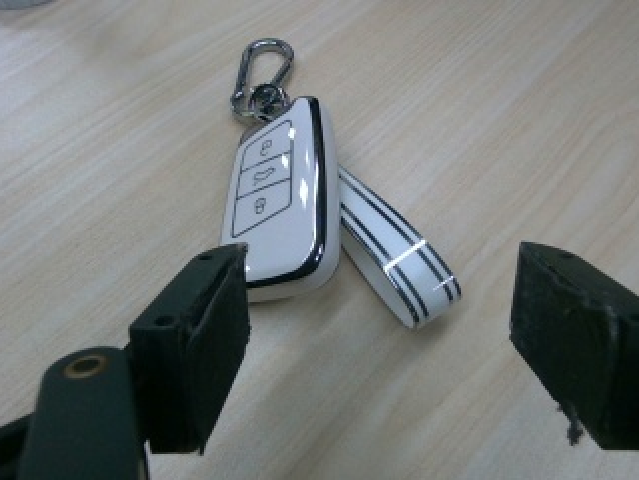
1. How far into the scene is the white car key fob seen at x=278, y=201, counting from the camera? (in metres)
0.133
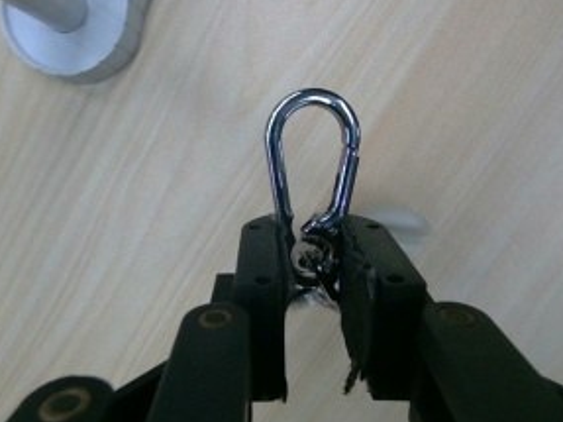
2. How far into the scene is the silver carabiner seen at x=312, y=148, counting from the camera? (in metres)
0.195
